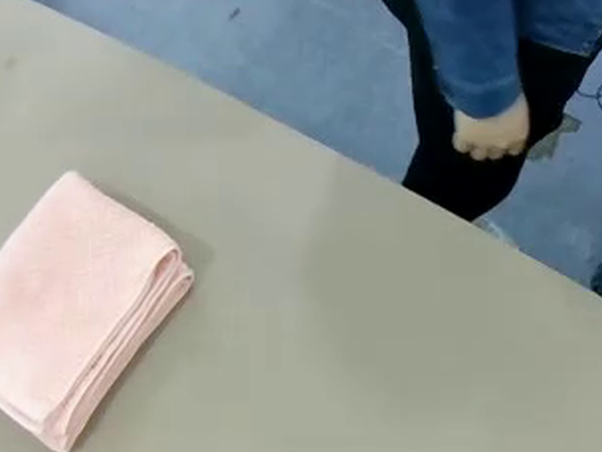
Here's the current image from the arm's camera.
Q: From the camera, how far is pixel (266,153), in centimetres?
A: 85.4 centimetres from the camera.
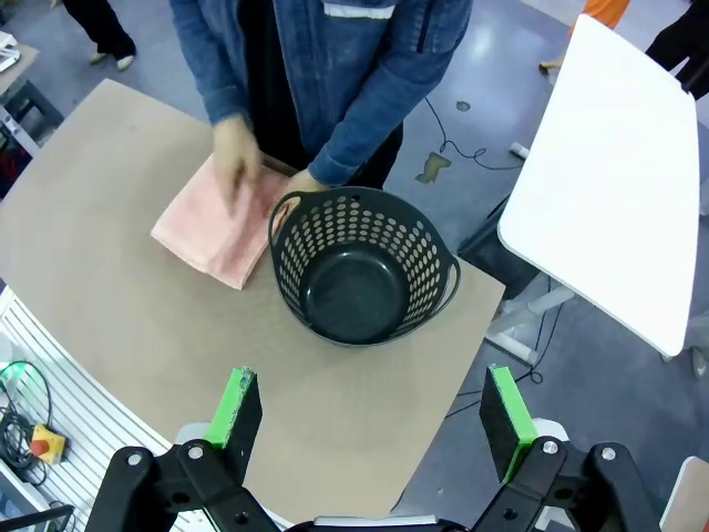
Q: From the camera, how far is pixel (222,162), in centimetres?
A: 65.4 centimetres from the camera.
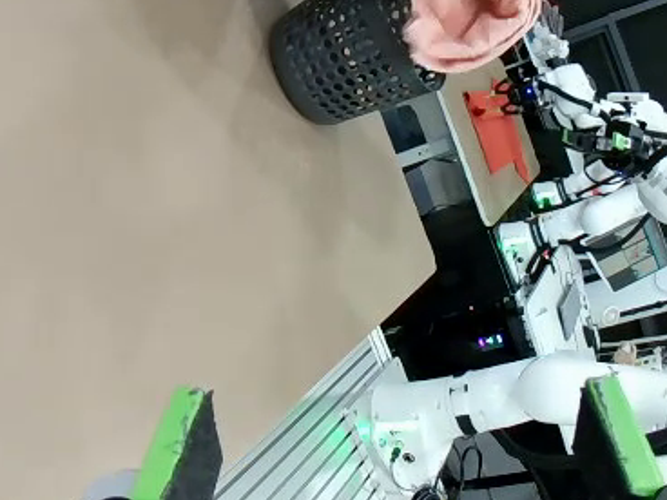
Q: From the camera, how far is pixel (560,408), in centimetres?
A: 97.0 centimetres from the camera.
